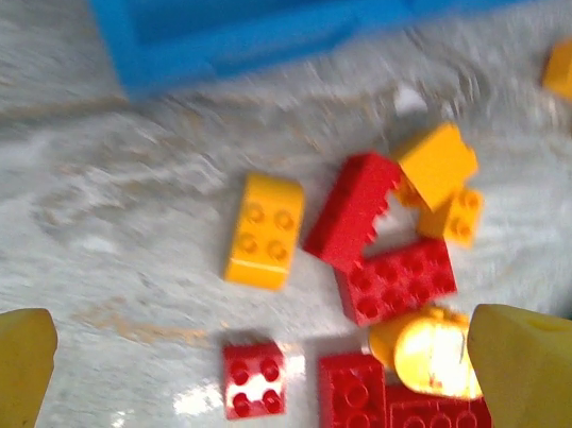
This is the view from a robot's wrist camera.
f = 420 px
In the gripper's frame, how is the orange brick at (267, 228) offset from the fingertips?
0.004 m right, 0.049 m down and 0.118 m forward

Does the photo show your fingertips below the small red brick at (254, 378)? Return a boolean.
False

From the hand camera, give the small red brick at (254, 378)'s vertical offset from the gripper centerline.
0.122 m down

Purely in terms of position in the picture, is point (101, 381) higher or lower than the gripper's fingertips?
Lower

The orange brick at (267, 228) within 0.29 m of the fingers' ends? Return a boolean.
True

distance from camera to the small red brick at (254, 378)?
0.221 m

